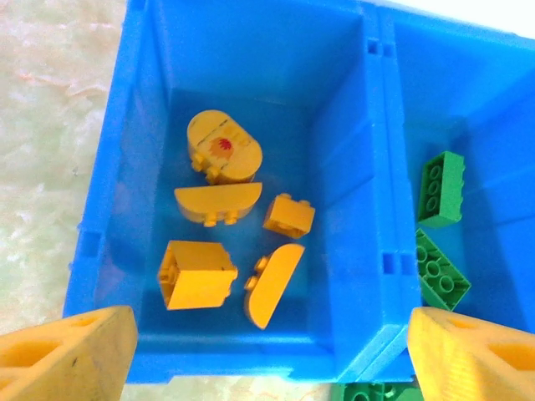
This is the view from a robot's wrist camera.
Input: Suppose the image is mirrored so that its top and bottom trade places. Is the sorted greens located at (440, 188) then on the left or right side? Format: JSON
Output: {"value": "right"}
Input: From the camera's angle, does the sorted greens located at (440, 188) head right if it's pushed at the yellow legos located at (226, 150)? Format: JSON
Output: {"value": "no"}
